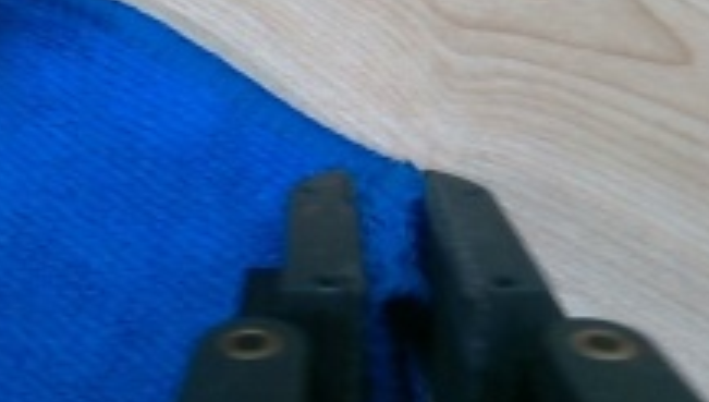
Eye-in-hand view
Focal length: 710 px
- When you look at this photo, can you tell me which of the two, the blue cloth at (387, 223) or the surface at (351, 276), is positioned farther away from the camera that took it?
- the blue cloth at (387, 223)
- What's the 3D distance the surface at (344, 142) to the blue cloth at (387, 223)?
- about 2.4 cm
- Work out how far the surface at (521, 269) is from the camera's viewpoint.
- about 7.8 cm
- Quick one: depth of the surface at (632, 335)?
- about 7.1 cm
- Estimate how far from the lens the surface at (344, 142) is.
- about 11.7 cm
